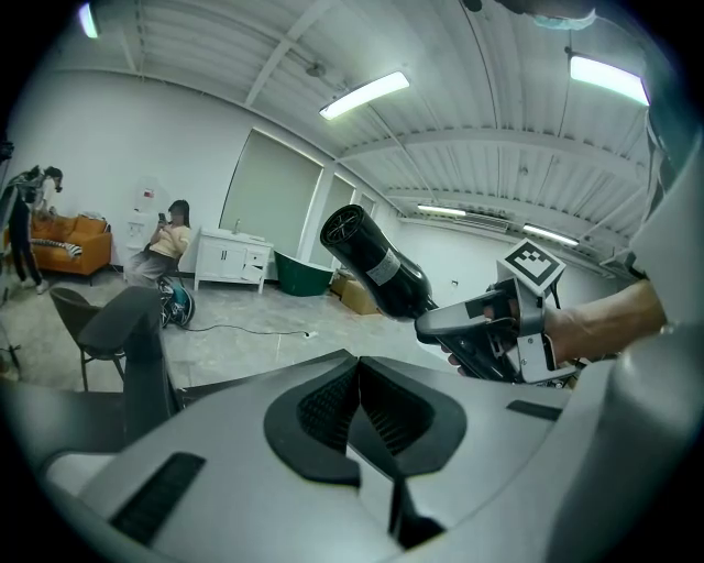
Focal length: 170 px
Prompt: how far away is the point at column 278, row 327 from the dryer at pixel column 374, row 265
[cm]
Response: Approx. 185.0 centimetres

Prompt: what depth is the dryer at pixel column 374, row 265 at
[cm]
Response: Approx. 15.4 centimetres

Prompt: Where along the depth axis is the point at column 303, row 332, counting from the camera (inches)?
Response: Approx. 69.0 inches

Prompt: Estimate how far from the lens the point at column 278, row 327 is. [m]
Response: Approx. 1.698 metres

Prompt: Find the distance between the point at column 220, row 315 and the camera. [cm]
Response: Approx. 147.5 centimetres

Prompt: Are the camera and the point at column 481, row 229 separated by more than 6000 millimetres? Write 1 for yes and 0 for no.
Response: 0

